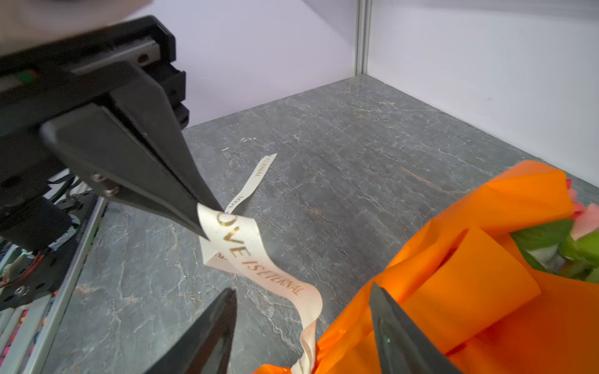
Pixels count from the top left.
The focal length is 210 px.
Operator: Is the bouquet at pixel (486,291) sitting left or right of the cream ribbon at pixel (259,256) in the photo?
Robot: right
Operator: Would a 40 mm advance of the gripper push its fingertips past the spot where they're even with the bouquet at pixel (486,291)?
Robot: yep
